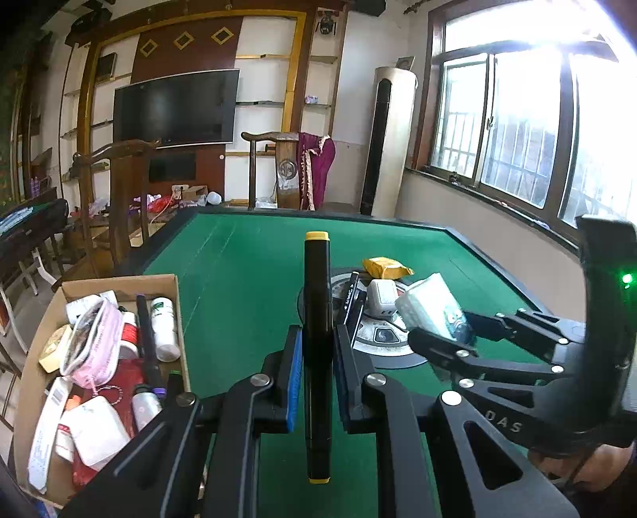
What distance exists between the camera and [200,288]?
344mm

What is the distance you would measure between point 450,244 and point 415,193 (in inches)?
57.81

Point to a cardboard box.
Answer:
(40, 359)

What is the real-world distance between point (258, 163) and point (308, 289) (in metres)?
2.215

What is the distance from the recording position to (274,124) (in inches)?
74.18

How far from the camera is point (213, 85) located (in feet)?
4.858

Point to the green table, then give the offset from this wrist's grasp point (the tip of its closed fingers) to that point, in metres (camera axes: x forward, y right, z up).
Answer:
(239, 287), offset (0.230, -0.119, 0.006)

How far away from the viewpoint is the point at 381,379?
77 millimetres

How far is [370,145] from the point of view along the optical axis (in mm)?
1794

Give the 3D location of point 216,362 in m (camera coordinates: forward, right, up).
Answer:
(0.237, -0.110, -0.102)

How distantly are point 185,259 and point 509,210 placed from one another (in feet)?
4.921

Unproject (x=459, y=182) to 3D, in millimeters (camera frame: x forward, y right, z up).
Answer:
(1496, 1038, 625)

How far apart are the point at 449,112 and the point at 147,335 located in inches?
95.79

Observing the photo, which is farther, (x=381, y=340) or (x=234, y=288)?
(x=234, y=288)

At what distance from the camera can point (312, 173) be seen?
1207 millimetres

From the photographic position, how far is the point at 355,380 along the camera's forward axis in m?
0.077

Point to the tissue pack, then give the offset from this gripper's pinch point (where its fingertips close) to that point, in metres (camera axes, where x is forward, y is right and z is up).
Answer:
(434,311), offset (0.019, 0.079, 0.006)

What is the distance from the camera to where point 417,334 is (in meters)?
0.148

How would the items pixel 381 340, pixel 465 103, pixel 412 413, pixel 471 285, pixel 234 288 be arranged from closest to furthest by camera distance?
pixel 412 413 → pixel 381 340 → pixel 234 288 → pixel 471 285 → pixel 465 103

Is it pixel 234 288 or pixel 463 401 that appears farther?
pixel 234 288
